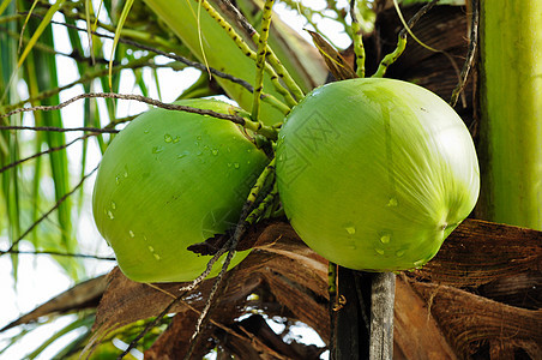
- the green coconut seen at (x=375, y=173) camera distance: 85.7 cm
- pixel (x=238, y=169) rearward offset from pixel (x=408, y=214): 13.4 cm
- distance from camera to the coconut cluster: 87.6 cm
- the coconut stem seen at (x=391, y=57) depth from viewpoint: 99.6 cm
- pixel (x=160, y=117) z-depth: 102.0 cm
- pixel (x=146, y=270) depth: 101.3 cm
